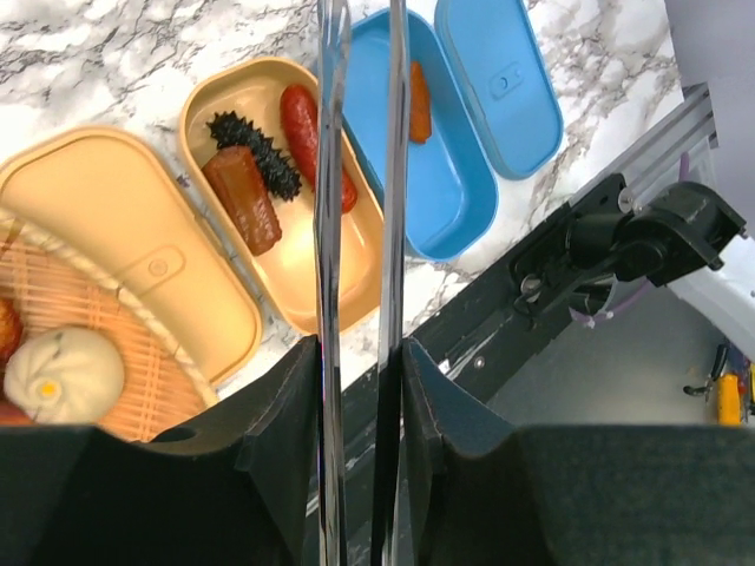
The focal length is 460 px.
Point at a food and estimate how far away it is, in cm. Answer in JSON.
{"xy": [234, 177], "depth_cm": 29.5}
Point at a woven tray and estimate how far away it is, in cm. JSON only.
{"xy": [56, 288], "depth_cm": 26.8}
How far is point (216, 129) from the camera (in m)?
0.300
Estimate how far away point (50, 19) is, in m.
0.266
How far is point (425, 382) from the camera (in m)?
0.102
